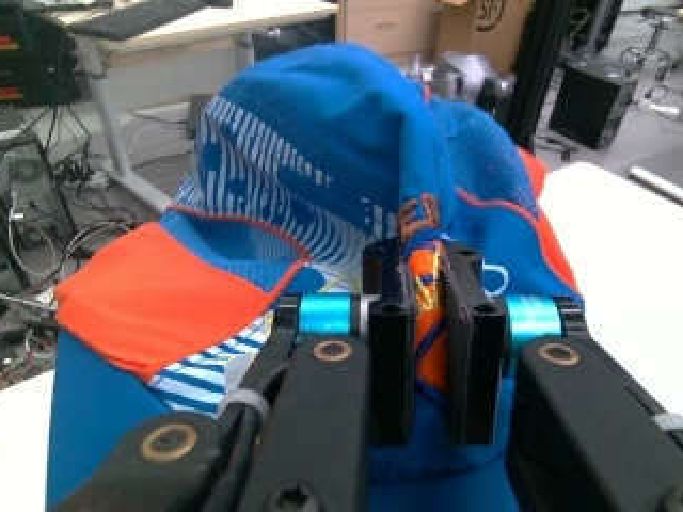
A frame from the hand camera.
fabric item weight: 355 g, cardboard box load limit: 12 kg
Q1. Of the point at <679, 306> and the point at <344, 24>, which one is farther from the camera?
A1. point at <344, 24>

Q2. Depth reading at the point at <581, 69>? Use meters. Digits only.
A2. 2.3

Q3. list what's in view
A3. gripper, blue and orange fabric item, tables, keyboard, cardboard box, cables, computer tower, stool

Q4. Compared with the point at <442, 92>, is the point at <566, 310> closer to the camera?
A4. Yes.

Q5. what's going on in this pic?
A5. A black two-jaw gripper is pinching part of a blue and orange fabric item on a white table, with a cluttered lab behind it.

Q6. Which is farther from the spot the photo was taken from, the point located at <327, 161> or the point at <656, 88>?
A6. point at <656, 88>

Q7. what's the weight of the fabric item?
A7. 355 g

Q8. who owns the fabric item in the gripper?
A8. can't tell from the photo

